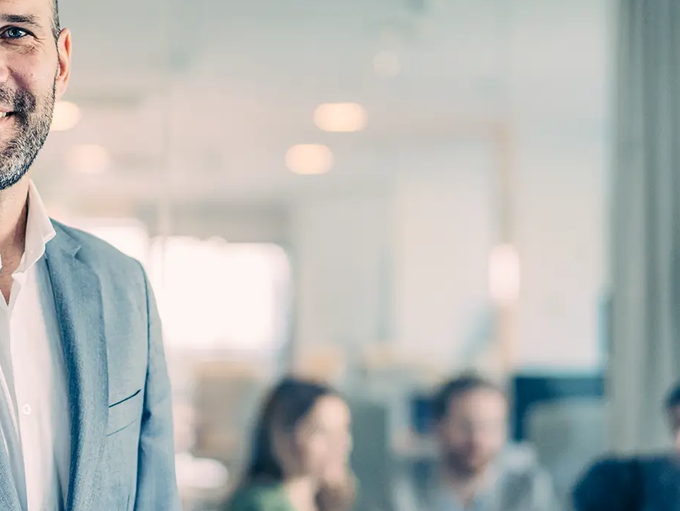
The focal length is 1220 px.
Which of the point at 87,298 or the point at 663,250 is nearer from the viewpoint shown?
the point at 87,298

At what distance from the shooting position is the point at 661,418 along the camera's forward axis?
298 cm

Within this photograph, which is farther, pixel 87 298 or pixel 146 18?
pixel 146 18

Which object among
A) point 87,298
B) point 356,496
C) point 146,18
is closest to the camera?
point 87,298

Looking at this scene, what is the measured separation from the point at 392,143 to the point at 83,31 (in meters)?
0.86

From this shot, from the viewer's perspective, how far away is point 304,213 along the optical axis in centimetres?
289

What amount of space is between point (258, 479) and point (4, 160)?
1.53 meters

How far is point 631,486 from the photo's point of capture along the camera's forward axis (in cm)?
301

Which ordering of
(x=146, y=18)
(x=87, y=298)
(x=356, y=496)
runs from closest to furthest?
(x=87, y=298) < (x=146, y=18) < (x=356, y=496)

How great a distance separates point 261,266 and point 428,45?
2.31 feet

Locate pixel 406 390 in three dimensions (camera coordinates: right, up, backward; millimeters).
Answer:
(164, -337, -3055)

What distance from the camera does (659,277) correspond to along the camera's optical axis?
9.87 feet

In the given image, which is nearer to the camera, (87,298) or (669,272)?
(87,298)

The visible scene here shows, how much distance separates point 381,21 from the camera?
2.96 meters

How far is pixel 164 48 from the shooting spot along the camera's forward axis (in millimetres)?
2701

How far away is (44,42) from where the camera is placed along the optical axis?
1.59 metres

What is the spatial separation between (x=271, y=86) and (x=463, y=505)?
119 centimetres

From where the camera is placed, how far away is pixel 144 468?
1.59 m

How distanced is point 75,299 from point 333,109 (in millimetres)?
1531

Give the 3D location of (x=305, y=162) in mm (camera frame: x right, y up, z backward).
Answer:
(-84, 223, -2946)

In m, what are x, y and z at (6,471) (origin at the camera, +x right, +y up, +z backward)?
(-0.39, -0.25, -1.39)

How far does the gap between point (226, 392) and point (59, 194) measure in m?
0.67

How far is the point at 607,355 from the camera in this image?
9.88 feet
